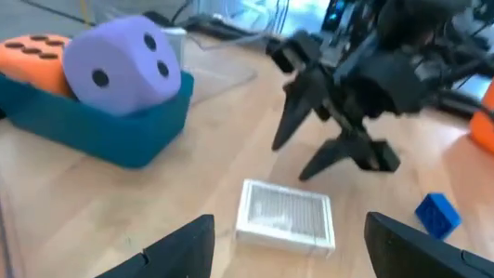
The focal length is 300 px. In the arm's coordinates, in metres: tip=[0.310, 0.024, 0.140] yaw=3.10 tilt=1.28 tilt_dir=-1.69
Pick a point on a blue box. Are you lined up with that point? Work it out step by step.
Blue box: at (100, 130)
Spot straight below the gripper: below the image
Offset right in the image: about -0.144 m
Offset up in the image: about 0.173 m
Image right, in the arm's axes = (cos(yaw), sin(yaw)) = (cos(3.10), sin(3.10)) = (-0.999, 0.042)
Image up, in the arm's axes = (-sin(yaw), cos(yaw)) = (-0.042, -0.999)
Move = offset right * image right + offset up * image up = -0.144 * (-0.999, 0.042) + 0.173 * (-0.042, -0.999) = (0.137, -0.179) m
Goal = tip + move = (0.310, 0.024) + (0.137, -0.179) = (0.447, -0.155) m
Length of the move = sqrt(0.137^2 + (-0.179)^2) = 0.225 m
Lined up (within 0.02 m)? 0.225 >= 0.02, so no
